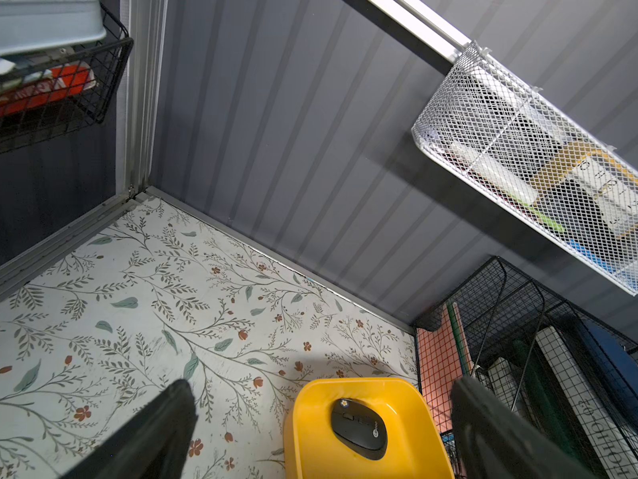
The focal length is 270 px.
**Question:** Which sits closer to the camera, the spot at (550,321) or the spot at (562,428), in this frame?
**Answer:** spot at (562,428)

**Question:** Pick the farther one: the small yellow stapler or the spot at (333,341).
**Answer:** not in the image

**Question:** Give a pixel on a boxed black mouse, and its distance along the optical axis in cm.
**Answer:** (358,428), 40 cm

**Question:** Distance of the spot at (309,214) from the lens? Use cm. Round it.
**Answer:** 57

